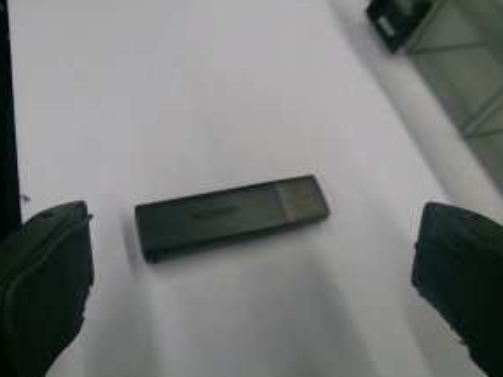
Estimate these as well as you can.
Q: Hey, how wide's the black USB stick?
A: 1.6cm
